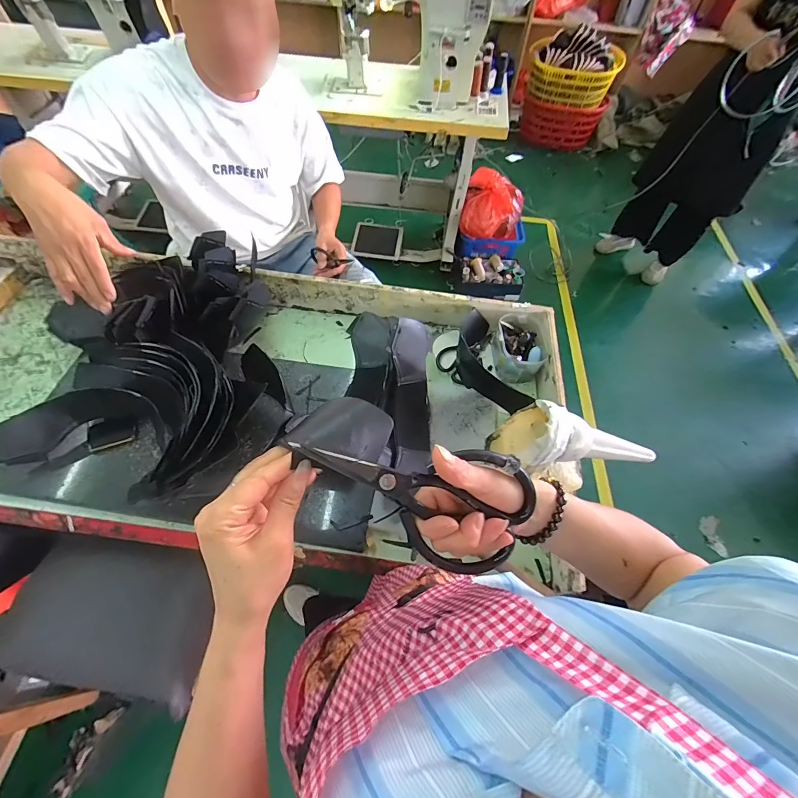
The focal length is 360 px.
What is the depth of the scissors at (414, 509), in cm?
28.2
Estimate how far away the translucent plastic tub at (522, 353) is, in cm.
77.3
